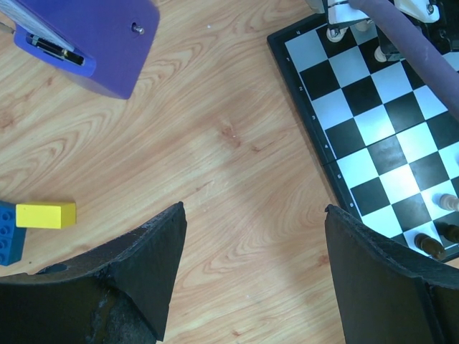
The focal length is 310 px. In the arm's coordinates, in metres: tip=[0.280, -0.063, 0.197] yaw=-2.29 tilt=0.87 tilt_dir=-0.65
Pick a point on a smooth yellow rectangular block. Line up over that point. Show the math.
Smooth yellow rectangular block: at (50, 215)
Where the gripper would land: (270, 187)
Error right in the image ≈ -0.231 m
Error up in the image ≈ -0.031 m
Image right, in the arm's axes = (cos(yaw), sin(yaw)) = (cos(-2.29), sin(-2.29)) = (-0.659, -0.752)
Image up, in the arm's axes = (-sin(yaw), cos(yaw)) = (0.752, -0.659)
Move = error right · image right + error up · image up = -0.231 · (-0.659, -0.752) + (-0.031) · (0.752, -0.659) = (0.129, 0.194) m
Goal = tip + move = (0.280, -0.063) + (0.129, 0.194) = (0.409, 0.131) m
Length of the move = √(0.129² + 0.194²) = 0.233 m
Lined up to begin with (within 0.02 m)? 0.233 ≥ 0.02, so no
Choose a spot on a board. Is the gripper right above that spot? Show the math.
Board: at (392, 143)
Where the gripper would land: (270, 187)
Error right in the image ≈ 0.121 m
Error up in the image ≈ 0.047 m
Image right, in the arm's axes = (cos(yaw), sin(yaw)) = (cos(-2.29), sin(-2.29)) = (-0.659, -0.752)
Image up, in the arm's axes = (-sin(yaw), cos(yaw)) = (0.752, -0.659)
Move = error right · image right + error up · image up = 0.121 · (-0.659, -0.752) + 0.047 · (0.752, -0.659) = (-0.044, -0.122) m
Goal = tip + move = (0.280, -0.063) + (-0.044, -0.122) = (0.236, -0.185) m
Length of the move = √((-0.044)² + (-0.122)²) = 0.130 m
Lined up (within 0.02 m)? 0.130 ≥ 0.02, so no
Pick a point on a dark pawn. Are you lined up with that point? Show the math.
Dark pawn: at (426, 243)
Where the gripper would land: (270, 187)
Error right in the image ≈ 0.150 m
Error up in the image ≈ -0.050 m
Image right, in the arm's axes = (cos(yaw), sin(yaw)) = (cos(-2.29), sin(-2.29)) = (-0.659, -0.752)
Image up, in the arm's axes = (-sin(yaw), cos(yaw)) = (0.752, -0.659)
Move = error right · image right + error up · image up = 0.150 · (-0.659, -0.752) + (-0.050) · (0.752, -0.659) = (-0.136, -0.080) m
Goal = tip + move = (0.280, -0.063) + (-0.136, -0.080) = (0.144, -0.143) m
Length of the move = √((-0.136)² + (-0.080)²) = 0.158 m
Lined up (within 0.02 m)? 0.158 ≥ 0.02, so no
